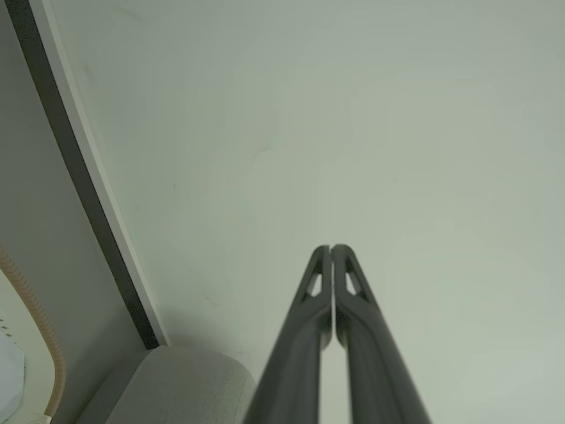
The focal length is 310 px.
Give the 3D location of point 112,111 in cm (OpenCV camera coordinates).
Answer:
(-29.1, -17.4, 58.7)

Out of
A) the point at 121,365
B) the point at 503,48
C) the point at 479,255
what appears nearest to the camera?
the point at 503,48

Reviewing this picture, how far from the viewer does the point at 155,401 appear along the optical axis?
59.9 cm

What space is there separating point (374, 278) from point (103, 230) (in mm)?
593

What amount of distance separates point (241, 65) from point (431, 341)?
0.746 metres

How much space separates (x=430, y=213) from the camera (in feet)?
1.893

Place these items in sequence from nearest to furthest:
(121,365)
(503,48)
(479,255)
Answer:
(503,48) → (479,255) → (121,365)

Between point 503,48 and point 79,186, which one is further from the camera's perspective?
point 79,186

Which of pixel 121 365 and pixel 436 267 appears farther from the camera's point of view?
pixel 121 365

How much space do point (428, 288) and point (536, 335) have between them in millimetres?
324

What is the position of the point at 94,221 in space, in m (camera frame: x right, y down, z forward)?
(-0.391, 0.022, 0.703)

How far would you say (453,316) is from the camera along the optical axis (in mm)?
687

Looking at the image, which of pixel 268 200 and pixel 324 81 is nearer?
pixel 324 81

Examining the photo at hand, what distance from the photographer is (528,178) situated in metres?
0.511

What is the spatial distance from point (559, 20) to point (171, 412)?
35.76 inches

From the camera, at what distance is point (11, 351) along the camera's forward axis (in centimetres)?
42.4

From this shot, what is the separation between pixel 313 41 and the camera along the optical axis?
0.480 m

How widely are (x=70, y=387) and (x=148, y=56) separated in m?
0.641

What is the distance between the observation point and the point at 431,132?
509 millimetres

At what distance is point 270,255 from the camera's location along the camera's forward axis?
683 millimetres

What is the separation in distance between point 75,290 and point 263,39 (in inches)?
23.48

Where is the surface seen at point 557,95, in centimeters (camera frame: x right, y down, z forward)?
(44.0, -19.0, 44.6)

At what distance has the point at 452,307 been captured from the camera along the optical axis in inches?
26.52
